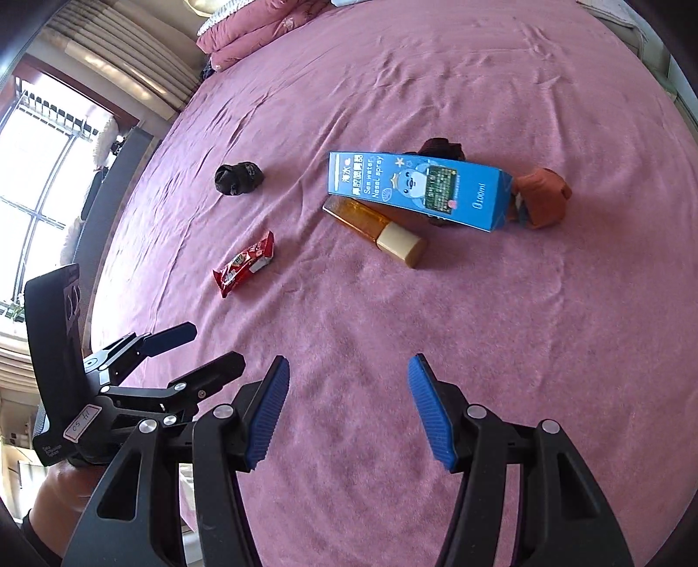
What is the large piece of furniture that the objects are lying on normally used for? It is normally used for sleeping or resting on.
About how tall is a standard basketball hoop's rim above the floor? About 3 metres (10 feet)
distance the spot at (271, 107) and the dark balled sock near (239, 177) 268 mm
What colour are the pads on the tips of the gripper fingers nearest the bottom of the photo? Blue
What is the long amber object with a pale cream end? A bottle with a cap
